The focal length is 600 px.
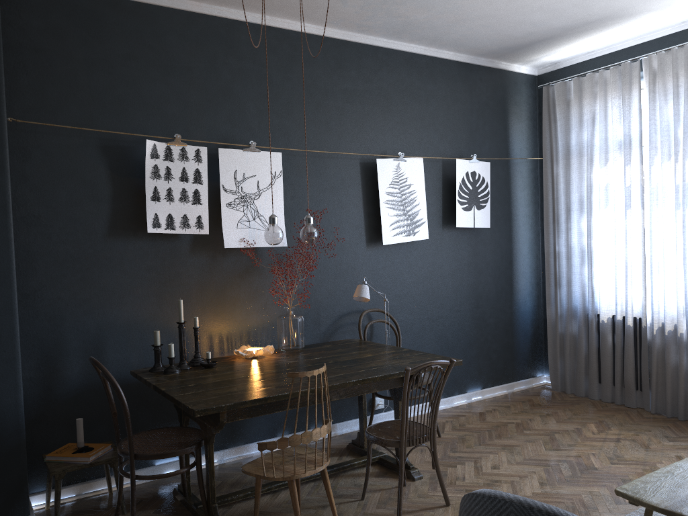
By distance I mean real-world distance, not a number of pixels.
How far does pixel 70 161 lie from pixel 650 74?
163 inches

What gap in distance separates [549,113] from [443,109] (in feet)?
3.45

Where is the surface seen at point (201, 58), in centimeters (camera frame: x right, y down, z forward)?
(-92, -136, 386)

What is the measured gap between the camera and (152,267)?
12.2 feet

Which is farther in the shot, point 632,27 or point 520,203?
point 520,203

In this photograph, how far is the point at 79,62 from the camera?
347 cm

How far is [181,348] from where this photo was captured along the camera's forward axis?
11.4 feet

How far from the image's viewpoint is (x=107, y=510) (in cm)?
328

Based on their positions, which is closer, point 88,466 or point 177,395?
point 177,395

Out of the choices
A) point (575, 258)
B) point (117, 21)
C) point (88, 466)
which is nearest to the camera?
point (88, 466)

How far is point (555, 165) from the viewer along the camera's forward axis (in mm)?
5356

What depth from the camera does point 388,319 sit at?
473 cm

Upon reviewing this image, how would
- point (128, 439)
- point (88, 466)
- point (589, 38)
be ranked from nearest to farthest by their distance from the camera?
point (128, 439), point (88, 466), point (589, 38)

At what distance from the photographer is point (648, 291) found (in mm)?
4666

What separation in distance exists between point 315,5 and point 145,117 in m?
1.34

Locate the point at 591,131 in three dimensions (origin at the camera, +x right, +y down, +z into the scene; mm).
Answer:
(2080, -1144, 5005)

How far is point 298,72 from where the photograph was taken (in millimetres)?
4257

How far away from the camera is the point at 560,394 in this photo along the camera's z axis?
17.6ft

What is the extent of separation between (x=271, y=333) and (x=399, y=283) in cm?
118

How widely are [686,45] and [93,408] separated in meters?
4.71

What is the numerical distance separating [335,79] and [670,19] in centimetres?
253

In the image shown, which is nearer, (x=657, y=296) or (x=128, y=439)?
(x=128, y=439)

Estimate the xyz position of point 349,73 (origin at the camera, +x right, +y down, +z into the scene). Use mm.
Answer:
(38, -1462, 4491)
